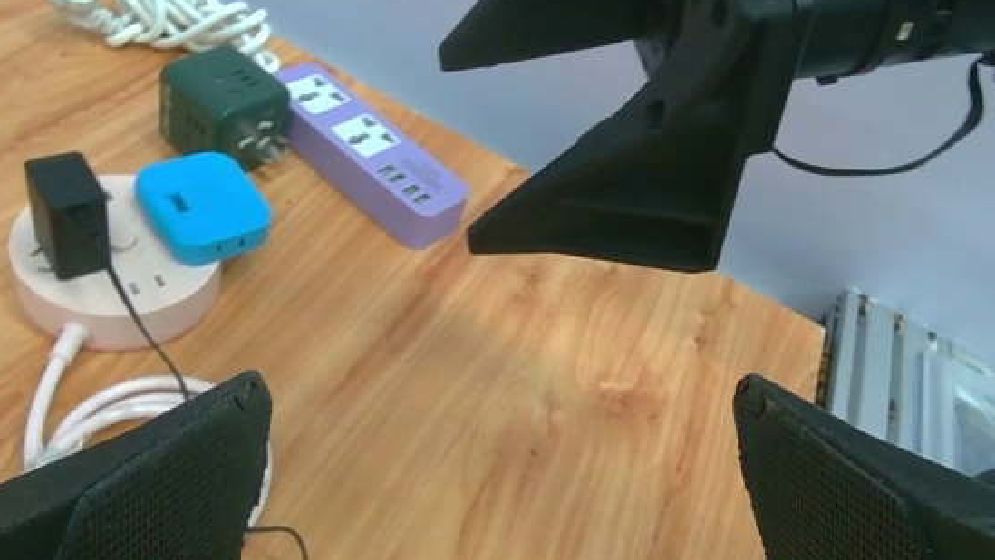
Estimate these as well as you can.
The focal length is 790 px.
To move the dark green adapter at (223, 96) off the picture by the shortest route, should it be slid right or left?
left
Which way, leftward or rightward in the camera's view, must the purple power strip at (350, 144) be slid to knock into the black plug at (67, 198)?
leftward
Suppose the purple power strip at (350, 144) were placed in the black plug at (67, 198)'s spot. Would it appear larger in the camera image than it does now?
yes
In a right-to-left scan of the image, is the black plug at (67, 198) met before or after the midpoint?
after
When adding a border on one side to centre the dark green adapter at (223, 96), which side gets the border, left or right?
left
